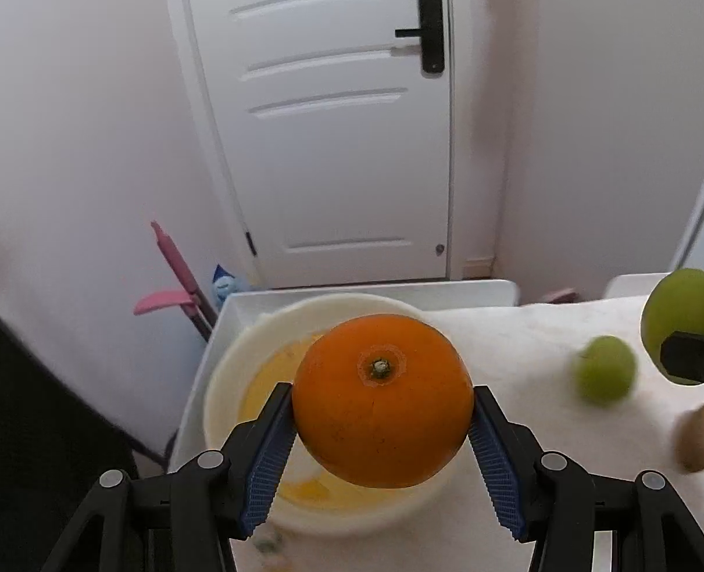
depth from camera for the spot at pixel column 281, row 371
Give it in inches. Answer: 11.4
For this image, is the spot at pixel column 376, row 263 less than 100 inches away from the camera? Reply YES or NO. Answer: YES
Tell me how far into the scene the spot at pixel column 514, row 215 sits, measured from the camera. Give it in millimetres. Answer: 1060
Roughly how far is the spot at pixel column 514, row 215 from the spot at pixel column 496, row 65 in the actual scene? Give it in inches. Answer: 19.2
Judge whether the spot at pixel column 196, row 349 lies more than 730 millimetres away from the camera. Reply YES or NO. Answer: YES
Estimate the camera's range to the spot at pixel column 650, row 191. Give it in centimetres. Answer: 37.9
